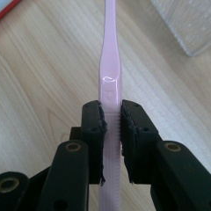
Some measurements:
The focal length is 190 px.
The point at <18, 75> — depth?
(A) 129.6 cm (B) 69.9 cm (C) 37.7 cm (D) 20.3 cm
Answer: D
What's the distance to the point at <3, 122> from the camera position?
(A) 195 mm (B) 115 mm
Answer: A
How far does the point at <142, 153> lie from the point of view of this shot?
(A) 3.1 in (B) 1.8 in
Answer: A
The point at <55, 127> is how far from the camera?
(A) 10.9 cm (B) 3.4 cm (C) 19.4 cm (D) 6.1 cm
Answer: C
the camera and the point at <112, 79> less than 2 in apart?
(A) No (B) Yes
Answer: A
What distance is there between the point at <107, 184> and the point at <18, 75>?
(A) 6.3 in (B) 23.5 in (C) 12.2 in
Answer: A
